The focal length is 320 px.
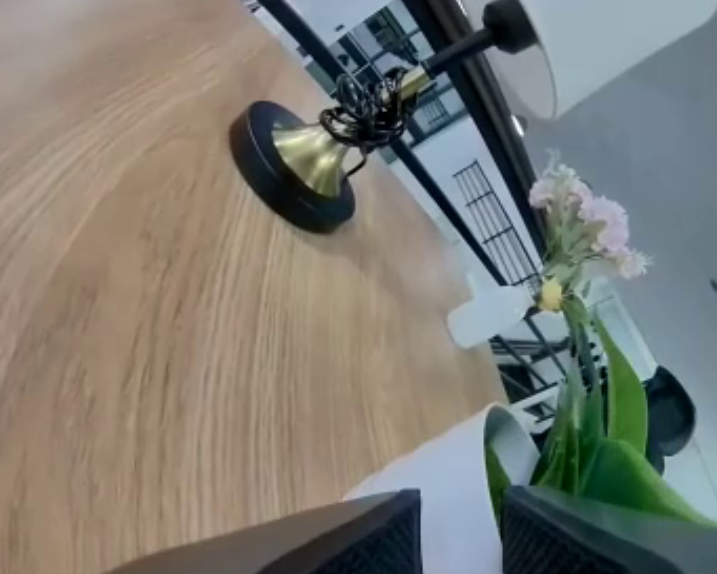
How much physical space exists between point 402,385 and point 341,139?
0.21 m

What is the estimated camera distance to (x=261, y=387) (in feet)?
0.53

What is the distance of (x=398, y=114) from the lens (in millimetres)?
242

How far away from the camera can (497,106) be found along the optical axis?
575 millimetres

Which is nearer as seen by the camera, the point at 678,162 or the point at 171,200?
the point at 171,200

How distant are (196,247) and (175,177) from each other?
0.05 m

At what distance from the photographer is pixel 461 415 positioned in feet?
1.06

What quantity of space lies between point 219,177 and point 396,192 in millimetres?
379

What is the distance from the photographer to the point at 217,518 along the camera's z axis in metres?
0.11

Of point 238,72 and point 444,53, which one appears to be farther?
point 238,72

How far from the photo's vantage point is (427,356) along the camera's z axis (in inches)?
13.00

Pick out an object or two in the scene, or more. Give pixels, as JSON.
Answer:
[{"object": "leaves", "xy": [606, 455]}, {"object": "white pot", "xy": [442, 516]}]

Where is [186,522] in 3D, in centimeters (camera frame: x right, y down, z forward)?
(-7.1, 8.3, 10.0)

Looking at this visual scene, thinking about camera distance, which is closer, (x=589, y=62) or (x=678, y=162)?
(x=589, y=62)

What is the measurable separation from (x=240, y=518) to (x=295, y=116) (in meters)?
0.31

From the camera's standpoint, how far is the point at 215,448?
0.417 ft

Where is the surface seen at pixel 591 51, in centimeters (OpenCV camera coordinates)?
(13.2, -15.7, 14.4)

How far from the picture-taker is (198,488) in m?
0.11
